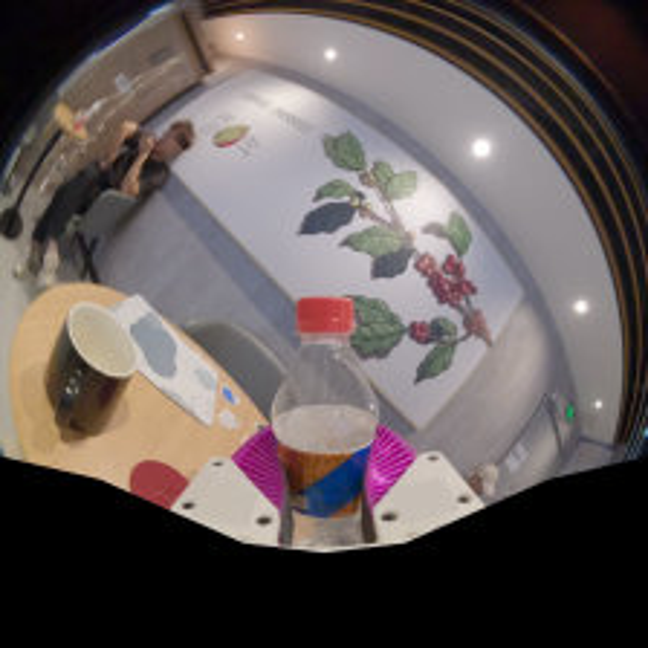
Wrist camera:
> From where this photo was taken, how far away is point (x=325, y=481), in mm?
About 102 mm
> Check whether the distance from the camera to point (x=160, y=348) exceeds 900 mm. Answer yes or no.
No
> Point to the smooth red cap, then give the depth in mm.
(x=328, y=316), 113 mm
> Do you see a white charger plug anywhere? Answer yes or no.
No
